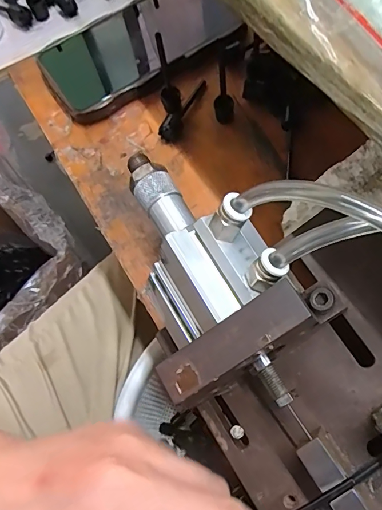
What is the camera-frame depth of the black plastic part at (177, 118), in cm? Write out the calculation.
Edge pixels: (201, 81), (167, 143)
Actual span across the view: about 5.6 cm
Apparent span = sqrt((201 - 167)^2 + (143 - 81)^2) = 71 px
Focal length: about 400 px
Depth = focal length * actual span / apparent span = 400 * 5.6 / 71 = 31.5 cm
